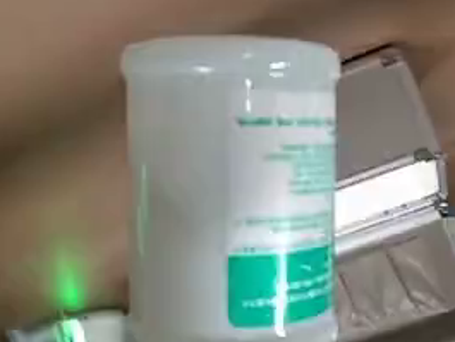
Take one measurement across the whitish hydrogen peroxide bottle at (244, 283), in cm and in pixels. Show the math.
Physical size ≈ 4.0 cm
Edges: (131, 283), (332, 283)
Size in the image = 332 − 131 = 201 px
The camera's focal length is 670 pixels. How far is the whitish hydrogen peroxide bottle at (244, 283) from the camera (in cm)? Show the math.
Depth = focal length × physical size ÷ size in the image = 670 × 4.0 ÷ 201 = 13.3 cm
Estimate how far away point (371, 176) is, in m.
0.590
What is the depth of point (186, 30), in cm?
50.8
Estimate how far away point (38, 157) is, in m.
0.632
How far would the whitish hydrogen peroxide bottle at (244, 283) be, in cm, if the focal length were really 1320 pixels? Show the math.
Depth = focal length × physical size ÷ size in the image = 1320 × 4.0 ÷ 201 = 26.3 cm
